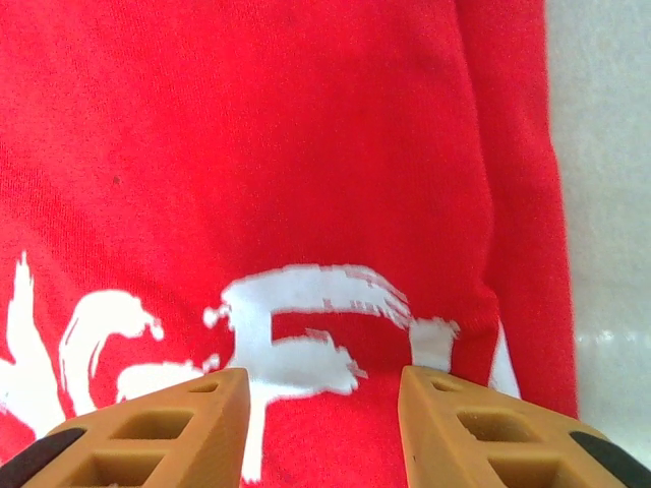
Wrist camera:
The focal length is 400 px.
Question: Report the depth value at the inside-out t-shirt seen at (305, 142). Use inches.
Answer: 3 in.

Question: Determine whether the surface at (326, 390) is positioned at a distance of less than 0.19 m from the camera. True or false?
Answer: True.

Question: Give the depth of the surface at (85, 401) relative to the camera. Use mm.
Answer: 116 mm.

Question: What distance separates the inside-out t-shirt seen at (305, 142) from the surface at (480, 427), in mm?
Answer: 65 mm.

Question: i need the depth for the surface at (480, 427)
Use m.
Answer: 0.07 m.

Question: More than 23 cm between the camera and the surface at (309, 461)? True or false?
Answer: False.

